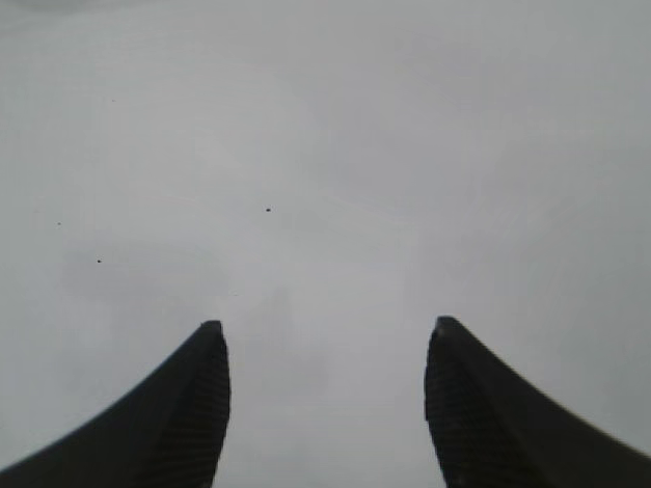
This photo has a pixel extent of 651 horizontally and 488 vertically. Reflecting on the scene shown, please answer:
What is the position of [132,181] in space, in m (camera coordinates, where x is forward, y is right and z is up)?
(0.287, -0.108, 0.035)

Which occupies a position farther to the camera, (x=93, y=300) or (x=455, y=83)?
(x=93, y=300)

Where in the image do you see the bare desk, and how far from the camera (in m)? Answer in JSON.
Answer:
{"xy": [328, 152], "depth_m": 0.284}

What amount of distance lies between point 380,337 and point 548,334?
0.103 metres

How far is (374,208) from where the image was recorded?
0.960 ft

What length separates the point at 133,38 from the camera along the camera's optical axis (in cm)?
26.8

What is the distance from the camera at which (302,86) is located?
0.275m

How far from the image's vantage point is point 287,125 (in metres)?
0.280

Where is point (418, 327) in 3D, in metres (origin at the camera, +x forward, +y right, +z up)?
(0.312, 0.057, -0.051)

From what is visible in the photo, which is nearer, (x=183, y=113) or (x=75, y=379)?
(x=183, y=113)

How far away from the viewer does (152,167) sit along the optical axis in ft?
0.937

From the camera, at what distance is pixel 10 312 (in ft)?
1.006

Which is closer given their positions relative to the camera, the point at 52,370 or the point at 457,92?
the point at 457,92

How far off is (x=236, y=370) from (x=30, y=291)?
129 millimetres

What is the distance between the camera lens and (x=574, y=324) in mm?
313

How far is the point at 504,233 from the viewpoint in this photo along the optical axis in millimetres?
298

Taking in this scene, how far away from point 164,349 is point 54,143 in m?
0.133

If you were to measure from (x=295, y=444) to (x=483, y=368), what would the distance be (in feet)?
0.869
